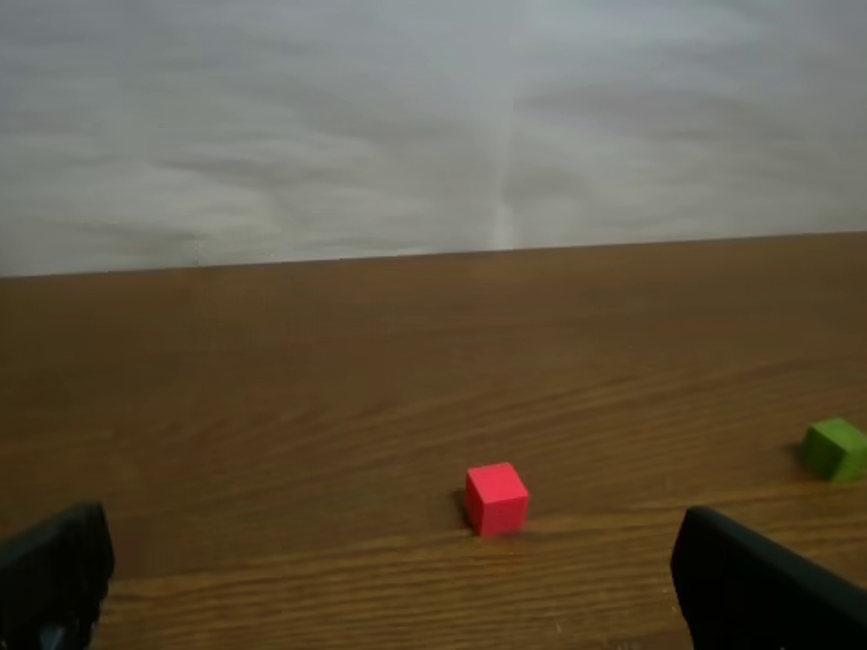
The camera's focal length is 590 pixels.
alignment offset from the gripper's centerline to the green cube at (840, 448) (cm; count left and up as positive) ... [-27, -15]
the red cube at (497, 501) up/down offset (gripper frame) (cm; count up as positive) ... -14
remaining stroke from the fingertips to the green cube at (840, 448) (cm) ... 22
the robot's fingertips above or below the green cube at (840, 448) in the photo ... below
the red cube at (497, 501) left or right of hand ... right
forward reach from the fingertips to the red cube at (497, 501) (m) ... 0.17
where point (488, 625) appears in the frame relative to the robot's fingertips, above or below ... below
